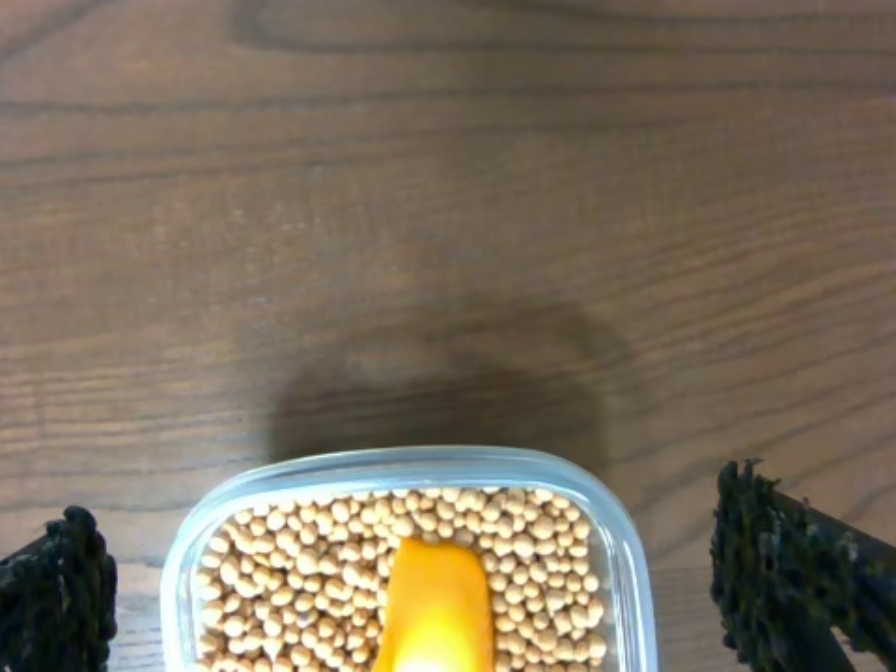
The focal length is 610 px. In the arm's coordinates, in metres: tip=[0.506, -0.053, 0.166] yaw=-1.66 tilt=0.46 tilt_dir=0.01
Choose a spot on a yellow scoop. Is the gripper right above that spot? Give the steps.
Yellow scoop: at (439, 641)
Where the gripper would land: (407, 446)
Error right in the image ≈ 0.011 m
Error up in the image ≈ -0.057 m
Image right, in the arm's axes = (cos(yaw), sin(yaw)) = (cos(-1.66), sin(-1.66)) = (-0.089, -0.996)
Image up, in the arm's axes = (-sin(yaw), cos(yaw)) = (0.996, -0.089)
Move = error right * image right + error up * image up = 0.011 * (-0.089, -0.996) + (-0.057) * (0.996, -0.089) = (-0.058, -0.006) m
Target = tip + move = (0.506, -0.053) + (-0.058, -0.006) = (0.448, -0.059) m
Length of the move = sqrt((-0.058)^2 + (-0.006)^2) = 0.058 m
Lined up (within 0.02 m)? 0.058 >= 0.02, so no
